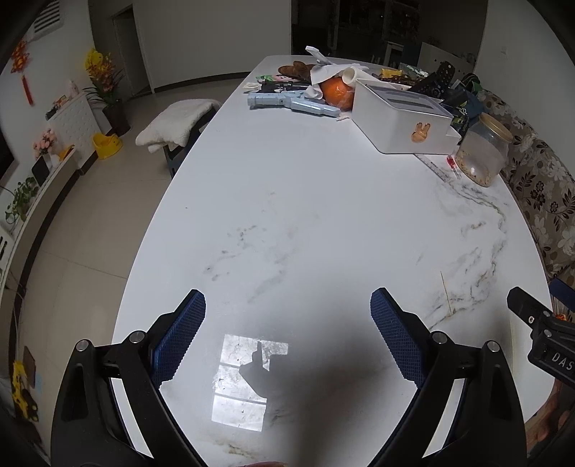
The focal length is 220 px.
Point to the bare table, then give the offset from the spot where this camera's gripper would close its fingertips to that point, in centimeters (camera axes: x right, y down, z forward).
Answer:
(287, 179), offset (-0.2, -12.0, 21.2)

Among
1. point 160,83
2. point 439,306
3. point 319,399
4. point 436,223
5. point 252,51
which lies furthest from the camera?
point 160,83

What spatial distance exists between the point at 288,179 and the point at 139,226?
4.194 ft

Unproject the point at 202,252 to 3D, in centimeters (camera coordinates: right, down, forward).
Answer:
(-11.1, 2.4, 26.9)

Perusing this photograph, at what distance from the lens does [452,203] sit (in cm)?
32.1

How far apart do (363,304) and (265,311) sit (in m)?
0.110

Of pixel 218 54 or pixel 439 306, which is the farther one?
pixel 218 54

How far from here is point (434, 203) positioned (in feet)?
1.046

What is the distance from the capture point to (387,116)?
1.076ft

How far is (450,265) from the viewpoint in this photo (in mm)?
254

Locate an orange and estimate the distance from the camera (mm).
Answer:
(336, 92), 446 mm

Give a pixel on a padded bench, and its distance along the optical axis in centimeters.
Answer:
(176, 120), 97.5 centimeters

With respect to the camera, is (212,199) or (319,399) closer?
(319,399)

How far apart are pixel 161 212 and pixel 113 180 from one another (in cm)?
181.3

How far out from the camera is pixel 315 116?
1.532ft

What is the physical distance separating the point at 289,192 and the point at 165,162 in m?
1.635

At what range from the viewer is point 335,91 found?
447mm

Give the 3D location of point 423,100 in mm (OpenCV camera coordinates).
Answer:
(289, -287, 348)

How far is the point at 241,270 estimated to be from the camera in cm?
25.6

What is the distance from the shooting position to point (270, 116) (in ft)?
1.533
